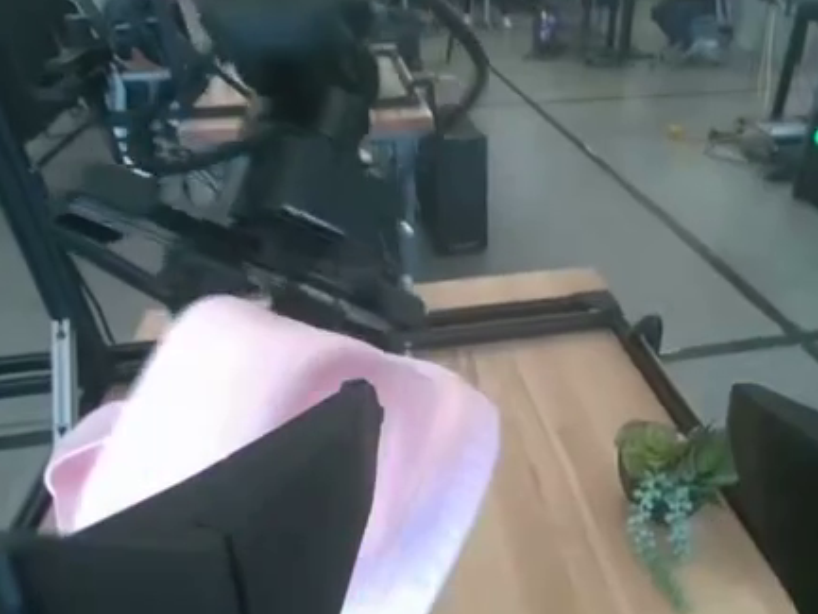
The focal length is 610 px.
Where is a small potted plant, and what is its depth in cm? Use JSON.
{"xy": [675, 465], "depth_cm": 58.9}
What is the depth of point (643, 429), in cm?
63.0
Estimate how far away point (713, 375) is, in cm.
215.2
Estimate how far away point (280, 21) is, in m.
0.261
